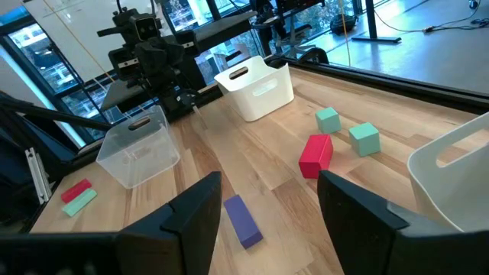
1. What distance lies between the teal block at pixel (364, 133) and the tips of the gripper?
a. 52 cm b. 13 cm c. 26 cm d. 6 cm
c.
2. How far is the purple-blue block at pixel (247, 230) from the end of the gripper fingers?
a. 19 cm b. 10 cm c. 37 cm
a.
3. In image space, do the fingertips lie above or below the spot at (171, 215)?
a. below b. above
b.
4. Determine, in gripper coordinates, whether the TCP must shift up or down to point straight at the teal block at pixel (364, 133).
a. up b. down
b.
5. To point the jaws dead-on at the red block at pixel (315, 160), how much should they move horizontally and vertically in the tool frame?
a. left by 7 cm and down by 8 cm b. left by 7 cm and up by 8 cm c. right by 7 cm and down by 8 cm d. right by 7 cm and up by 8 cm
c.
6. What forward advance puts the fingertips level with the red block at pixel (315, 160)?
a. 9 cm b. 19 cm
b.
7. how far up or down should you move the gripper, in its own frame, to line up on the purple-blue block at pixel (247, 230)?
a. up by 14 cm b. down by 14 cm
b.
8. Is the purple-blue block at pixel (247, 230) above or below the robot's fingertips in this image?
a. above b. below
b.
